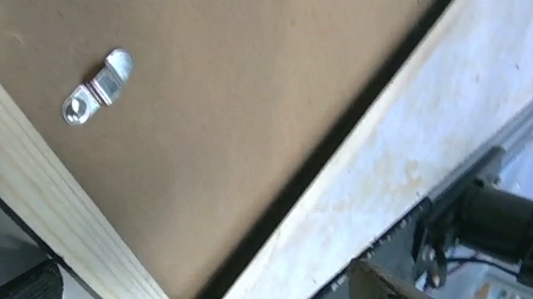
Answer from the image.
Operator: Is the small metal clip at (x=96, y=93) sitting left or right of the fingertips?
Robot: left
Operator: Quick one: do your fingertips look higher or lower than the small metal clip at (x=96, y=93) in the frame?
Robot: lower
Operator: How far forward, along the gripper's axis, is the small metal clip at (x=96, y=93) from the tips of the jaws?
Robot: approximately 3.3 cm
